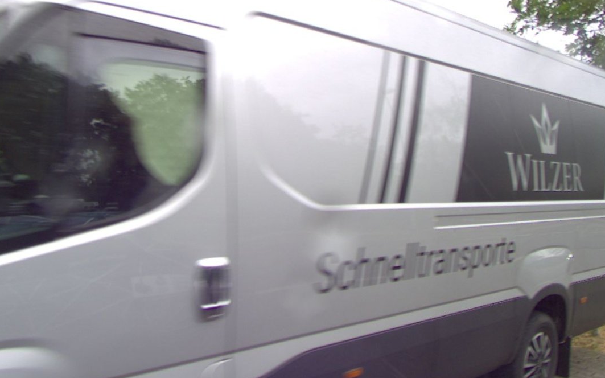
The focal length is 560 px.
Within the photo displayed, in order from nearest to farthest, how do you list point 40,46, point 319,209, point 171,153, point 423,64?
point 40,46
point 171,153
point 319,209
point 423,64

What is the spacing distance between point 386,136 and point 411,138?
0.20 metres

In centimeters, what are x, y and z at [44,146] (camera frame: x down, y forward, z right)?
(-13, 174, -82)

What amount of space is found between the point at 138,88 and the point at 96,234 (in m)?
0.53

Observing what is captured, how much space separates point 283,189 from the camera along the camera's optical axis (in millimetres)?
2380

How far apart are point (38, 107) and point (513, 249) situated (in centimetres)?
302

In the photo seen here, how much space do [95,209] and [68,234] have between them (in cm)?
19

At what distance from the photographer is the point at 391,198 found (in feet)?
9.21

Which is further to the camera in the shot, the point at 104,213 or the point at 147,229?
the point at 147,229

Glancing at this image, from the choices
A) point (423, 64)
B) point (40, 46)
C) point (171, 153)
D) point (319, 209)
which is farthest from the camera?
point (423, 64)

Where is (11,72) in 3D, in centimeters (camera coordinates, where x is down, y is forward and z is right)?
(-32, 155, -83)

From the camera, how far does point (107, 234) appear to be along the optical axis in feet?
5.67

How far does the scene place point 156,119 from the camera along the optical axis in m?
2.01

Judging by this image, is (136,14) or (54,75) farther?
(136,14)

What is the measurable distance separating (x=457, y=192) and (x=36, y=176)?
2311mm

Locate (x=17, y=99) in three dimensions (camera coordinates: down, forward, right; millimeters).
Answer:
(-281, 1786, -933)

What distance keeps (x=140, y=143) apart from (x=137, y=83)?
0.69 ft

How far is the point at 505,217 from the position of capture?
370cm

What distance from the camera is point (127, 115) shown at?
1.91 m

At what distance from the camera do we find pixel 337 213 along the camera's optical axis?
2572mm

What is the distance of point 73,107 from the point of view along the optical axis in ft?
5.63

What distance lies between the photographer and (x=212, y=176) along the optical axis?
2.08 metres

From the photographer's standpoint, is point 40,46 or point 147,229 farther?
point 147,229
